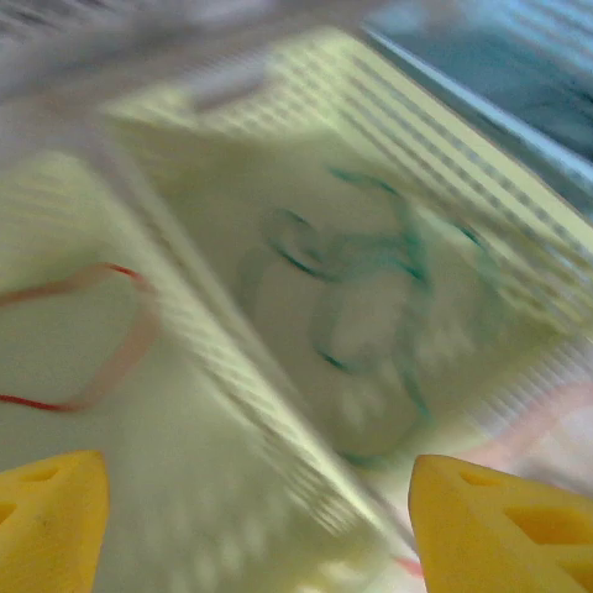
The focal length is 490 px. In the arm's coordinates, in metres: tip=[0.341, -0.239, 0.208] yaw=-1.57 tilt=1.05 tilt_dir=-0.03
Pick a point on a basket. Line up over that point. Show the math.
Basket: at (297, 138)
Spot straight below the gripper: (237, 571)
Error right in the image ≈ 0.041 m
Error up in the image ≈ 0.331 m
Image right, in the arm's axes = (cos(yaw), sin(yaw)) = (cos(-1.57), sin(-1.57)) = (0.001, -1.000)
Image up, in the arm's axes = (-sin(yaw), cos(yaw)) = (1.000, 0.001)
Move = error right * image right + error up * image up = 0.041 * (0.001, -1.000) + 0.331 * (1.000, 0.001) = (0.331, -0.041) m
New position = tip + move = (0.341, -0.239) + (0.331, -0.041) = (0.672, -0.280) m
Distance to move = sqrt(0.331^2 + (-0.041)^2) = 0.334 m
Already lined up (within 0.02 m)? 0.334 >= 0.02, so no
